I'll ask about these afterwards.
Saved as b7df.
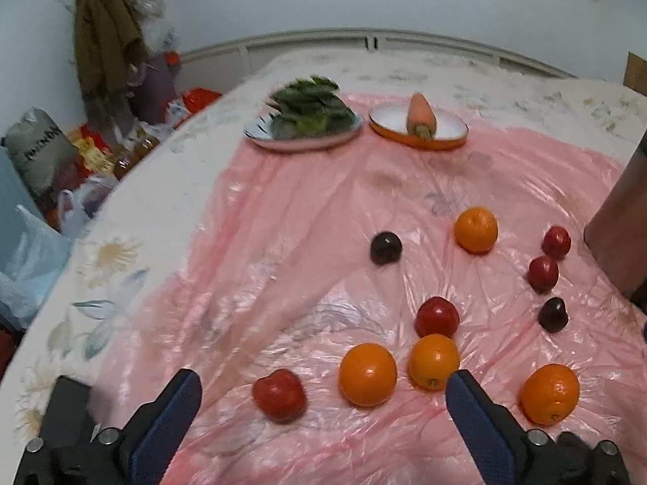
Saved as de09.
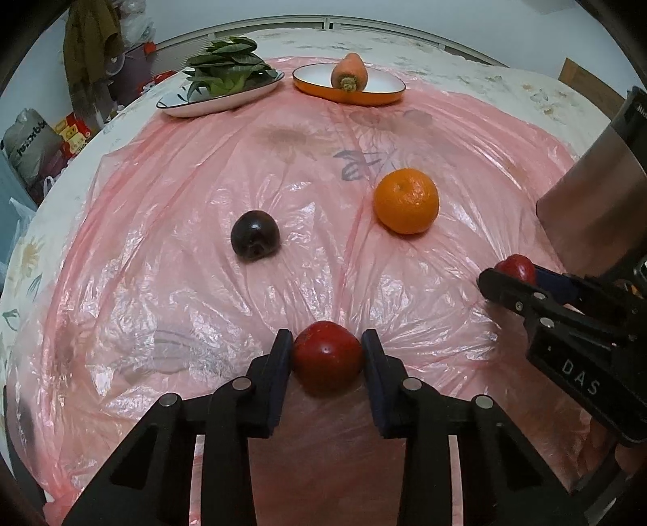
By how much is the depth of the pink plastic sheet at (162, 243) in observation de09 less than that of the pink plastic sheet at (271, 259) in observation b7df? 4.9 in
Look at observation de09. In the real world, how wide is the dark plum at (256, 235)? 1.1 in
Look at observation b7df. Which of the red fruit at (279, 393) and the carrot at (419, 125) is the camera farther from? the carrot
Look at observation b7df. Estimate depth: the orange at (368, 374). 6.9 in
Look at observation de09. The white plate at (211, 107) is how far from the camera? 8.8 in
